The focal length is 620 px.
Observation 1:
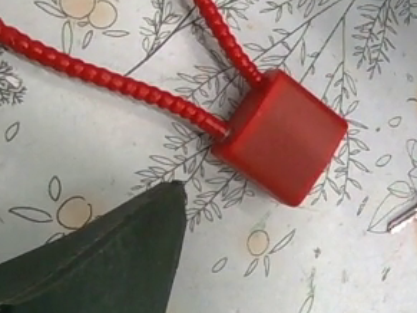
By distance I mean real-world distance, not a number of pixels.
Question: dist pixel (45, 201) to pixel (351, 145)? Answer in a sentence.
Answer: Measured in 3D, the distance from pixel (45, 201) to pixel (351, 145) is 4.0 inches.

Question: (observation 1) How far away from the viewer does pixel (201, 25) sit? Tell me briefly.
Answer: Pixel (201, 25) is at a depth of 7.9 inches.

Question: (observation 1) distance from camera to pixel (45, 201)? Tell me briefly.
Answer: The image puts pixel (45, 201) at a depth of 7.4 inches.

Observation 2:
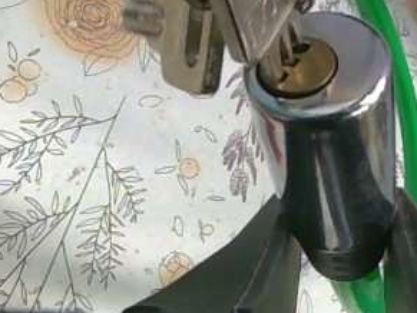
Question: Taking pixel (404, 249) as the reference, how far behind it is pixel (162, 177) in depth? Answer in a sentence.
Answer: The additional distance from the camera to pixel (162, 177), beyond pixel (404, 249), is 7.0 inches.

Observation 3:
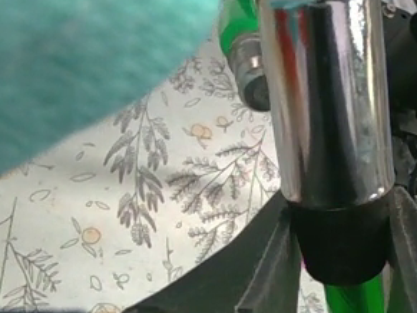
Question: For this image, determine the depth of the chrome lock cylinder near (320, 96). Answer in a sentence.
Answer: The chrome lock cylinder near (320, 96) sits 3.9 inches from the camera.

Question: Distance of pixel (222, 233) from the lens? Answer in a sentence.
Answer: In this image, the depth of pixel (222, 233) is roughly 14.8 inches.

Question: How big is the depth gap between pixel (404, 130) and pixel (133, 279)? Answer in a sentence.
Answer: The depth gap between pixel (133, 279) and the farther pixel (404, 130) is 4.7 inches.

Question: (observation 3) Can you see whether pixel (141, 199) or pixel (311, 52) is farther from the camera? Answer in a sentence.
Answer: Of pixel (141, 199) and pixel (311, 52), the one with the larger depth is pixel (141, 199).

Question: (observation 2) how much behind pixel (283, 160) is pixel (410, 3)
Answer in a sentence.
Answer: Behind pixel (283, 160), at a greater camera distance, sits pixel (410, 3), by 10.6 inches.

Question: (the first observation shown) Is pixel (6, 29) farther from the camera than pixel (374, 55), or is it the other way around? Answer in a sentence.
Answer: Of pixel (6, 29) and pixel (374, 55), the more distant from the viewpoint is pixel (374, 55).

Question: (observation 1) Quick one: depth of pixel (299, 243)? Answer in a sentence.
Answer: From where the picture was taken, pixel (299, 243) is about 8.4 inches away.

